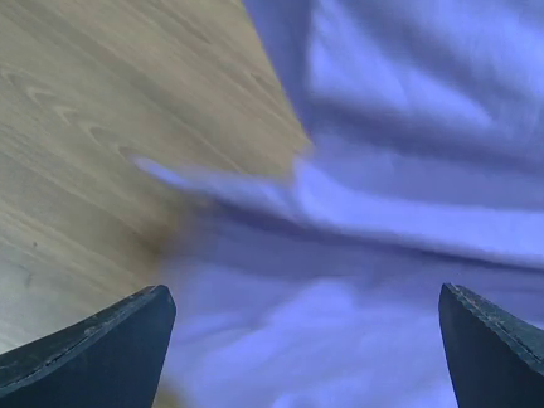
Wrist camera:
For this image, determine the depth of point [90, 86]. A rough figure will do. About 43 centimeters from the camera.
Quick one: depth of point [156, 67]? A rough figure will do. That's 48 centimeters.
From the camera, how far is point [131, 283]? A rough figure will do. 39 centimeters, roughly.
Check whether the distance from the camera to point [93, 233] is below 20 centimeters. no
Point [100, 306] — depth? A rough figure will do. Around 37 centimeters.
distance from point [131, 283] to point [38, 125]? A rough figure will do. I'd say 14 centimeters.
